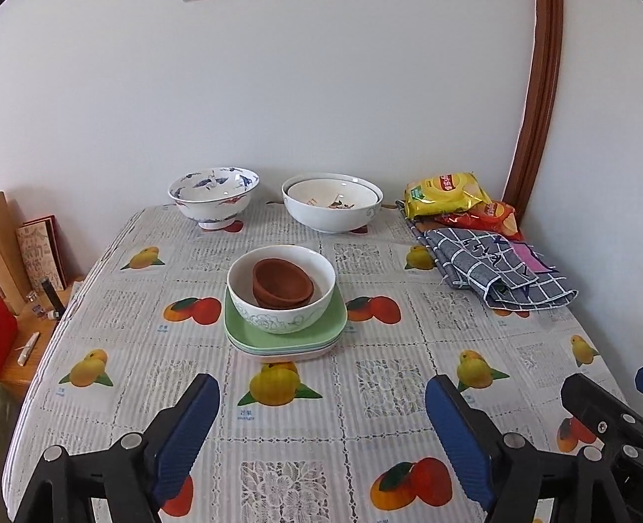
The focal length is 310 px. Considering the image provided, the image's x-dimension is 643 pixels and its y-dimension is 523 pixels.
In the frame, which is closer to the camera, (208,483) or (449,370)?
(208,483)

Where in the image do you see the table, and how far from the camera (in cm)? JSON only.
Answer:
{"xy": [303, 472], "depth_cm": 22.8}

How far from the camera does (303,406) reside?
28.7cm

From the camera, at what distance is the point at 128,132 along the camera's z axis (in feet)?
1.822

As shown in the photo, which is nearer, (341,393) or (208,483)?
(208,483)

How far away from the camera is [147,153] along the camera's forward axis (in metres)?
0.593

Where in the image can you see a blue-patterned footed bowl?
(214,196)

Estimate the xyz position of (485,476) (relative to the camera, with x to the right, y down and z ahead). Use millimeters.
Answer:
(44, 56, 58)

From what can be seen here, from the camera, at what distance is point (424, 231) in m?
0.596

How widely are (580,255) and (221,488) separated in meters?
0.798

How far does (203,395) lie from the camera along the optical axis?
96 millimetres

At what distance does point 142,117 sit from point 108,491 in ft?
2.364

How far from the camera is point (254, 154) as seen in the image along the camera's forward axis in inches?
25.25

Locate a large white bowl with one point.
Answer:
[332, 202]

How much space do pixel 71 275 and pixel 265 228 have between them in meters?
0.675

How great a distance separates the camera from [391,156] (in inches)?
26.82

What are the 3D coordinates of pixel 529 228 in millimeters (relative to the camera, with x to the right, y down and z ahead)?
(574, -109, 703)

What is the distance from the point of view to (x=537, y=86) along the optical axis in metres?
0.541

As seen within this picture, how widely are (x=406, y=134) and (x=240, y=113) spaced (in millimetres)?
372

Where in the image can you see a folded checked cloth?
(497, 269)

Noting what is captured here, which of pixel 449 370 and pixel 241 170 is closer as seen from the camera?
pixel 449 370
